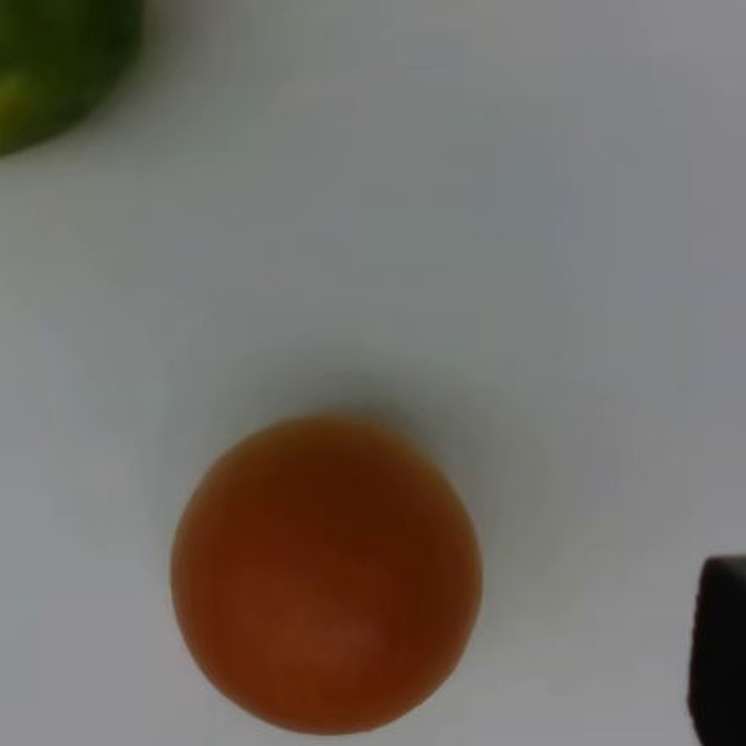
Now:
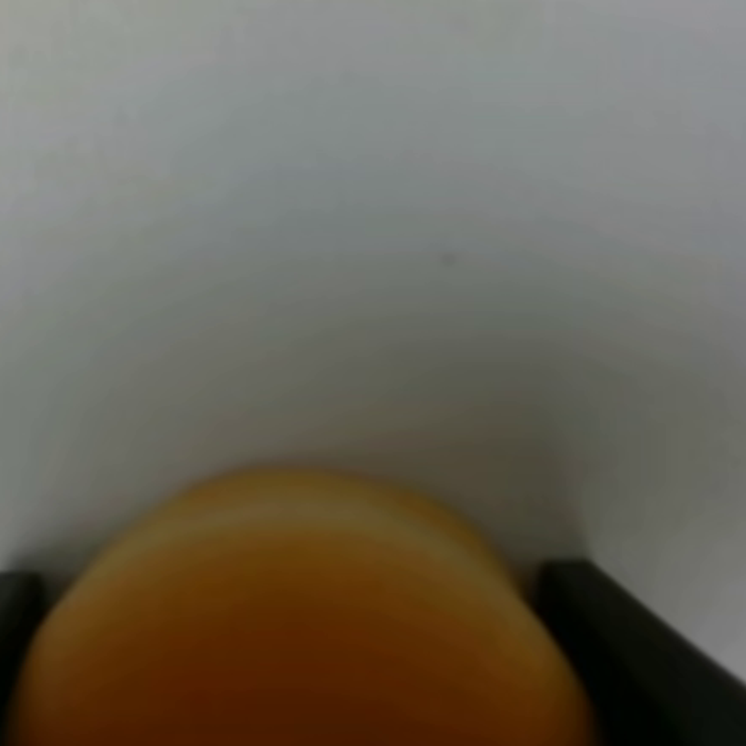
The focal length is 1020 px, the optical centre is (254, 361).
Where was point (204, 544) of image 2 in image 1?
[296, 423]
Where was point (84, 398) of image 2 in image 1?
[235, 393]
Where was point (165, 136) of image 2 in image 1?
[280, 277]
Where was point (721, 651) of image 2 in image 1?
[535, 533]
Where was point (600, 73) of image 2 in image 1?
[458, 258]
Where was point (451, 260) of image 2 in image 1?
[400, 333]
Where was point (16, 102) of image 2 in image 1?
[220, 261]
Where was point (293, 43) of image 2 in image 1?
[334, 241]
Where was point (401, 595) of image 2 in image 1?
[376, 437]
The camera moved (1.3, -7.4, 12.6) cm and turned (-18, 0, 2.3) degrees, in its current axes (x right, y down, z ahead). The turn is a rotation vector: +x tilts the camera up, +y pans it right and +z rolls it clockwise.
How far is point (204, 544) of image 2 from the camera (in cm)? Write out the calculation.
Same point in image 1: (296, 423)
Lens distortion: small
With the camera's turn undone = (296, 423) rotated by (18, 0, -2.3) degrees = (293, 95)
Parallax in y = 95 − 544 = -449 px
Pixels from centre = 95 − 361 = -266 px
Depth = (focal length × move down − pixels from centre × move ahead) ÷ parallax = (1020 × (-7.4) − (-266) × 12.6) ÷ (-449) = (-7548 − (-3351.6)) ÷ (-449) = -4196.4 ÷ (-449) = 9.3 cm
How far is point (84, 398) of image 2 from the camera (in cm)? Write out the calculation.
Same point in image 1: (235, 393)
Lens distortion: small
With the camera's turn undone = (235, 393) rotated by (18, 0, -2.3) degrees = (229, 65)
Parallax in y = 65 − 398 = -333 px
Pixels from centre = 65 − 361 = -296 px
Depth = (focal length × move down − pixels from centre × move ahead) ÷ parallax = (1020 × (-7.4) − (-296) × 12.6) ÷ (-333) = (-7548 − (-3729.6)) ÷ (-333) = -3818.4 ÷ (-333) = 11.5 cm
